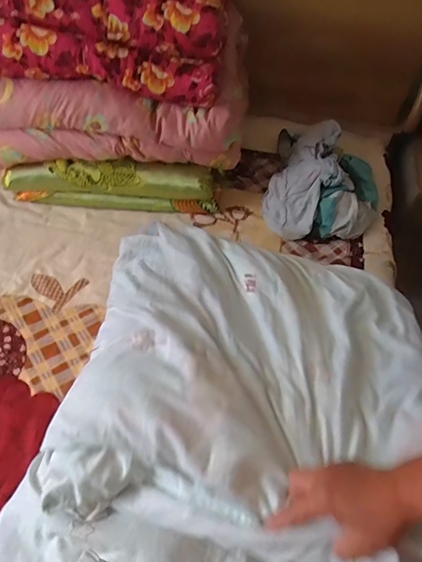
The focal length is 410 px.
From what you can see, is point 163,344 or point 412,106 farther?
point 412,106

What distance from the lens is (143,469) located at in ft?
1.660

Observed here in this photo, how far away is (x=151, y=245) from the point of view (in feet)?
2.299

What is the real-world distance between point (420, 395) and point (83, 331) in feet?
1.930

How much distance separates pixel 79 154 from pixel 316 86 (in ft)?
2.623

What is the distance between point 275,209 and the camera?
96.7 cm

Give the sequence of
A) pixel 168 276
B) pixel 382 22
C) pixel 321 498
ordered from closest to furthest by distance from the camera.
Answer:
pixel 321 498, pixel 168 276, pixel 382 22

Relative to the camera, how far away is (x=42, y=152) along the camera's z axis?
879 mm

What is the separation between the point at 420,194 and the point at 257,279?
0.707 m

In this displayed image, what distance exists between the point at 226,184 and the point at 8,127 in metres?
0.515

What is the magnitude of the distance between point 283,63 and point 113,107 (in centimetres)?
72.2

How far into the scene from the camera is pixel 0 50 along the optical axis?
2.393ft

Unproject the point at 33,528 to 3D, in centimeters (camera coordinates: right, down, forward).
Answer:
(-23.6, 33.1, 54.4)

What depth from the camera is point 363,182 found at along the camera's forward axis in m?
0.995

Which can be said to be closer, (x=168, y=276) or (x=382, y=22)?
(x=168, y=276)

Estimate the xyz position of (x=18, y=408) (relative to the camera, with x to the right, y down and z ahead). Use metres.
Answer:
(-0.331, 0.220, 0.703)

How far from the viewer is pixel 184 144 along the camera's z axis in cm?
85.1

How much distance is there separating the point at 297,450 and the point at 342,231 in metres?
0.572

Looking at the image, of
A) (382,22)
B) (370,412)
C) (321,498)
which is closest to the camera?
(321,498)

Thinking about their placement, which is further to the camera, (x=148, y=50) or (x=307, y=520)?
(x=148, y=50)

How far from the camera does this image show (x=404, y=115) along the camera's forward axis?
1.153 m

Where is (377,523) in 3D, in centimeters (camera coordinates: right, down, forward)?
(15.8, 23.0, 38.7)

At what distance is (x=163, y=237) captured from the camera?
0.706m
